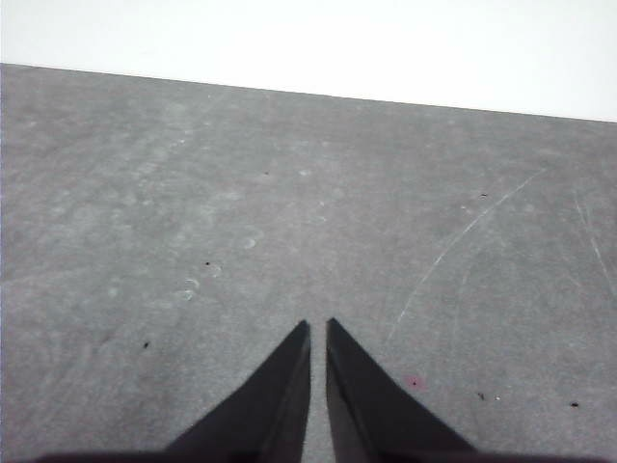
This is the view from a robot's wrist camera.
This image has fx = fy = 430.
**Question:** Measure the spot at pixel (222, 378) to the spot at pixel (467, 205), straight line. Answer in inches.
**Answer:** approx 11.5 in

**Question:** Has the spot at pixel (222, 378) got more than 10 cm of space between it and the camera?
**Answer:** yes

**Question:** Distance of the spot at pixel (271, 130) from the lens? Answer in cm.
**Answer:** Depth: 55.0 cm.

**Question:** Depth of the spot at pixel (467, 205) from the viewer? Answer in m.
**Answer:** Roughly 0.428 m from the viewpoint.

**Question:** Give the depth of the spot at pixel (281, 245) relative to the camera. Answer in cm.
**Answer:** That's 35.1 cm.

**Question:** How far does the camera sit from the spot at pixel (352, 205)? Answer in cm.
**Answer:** Maybe 41.1 cm.

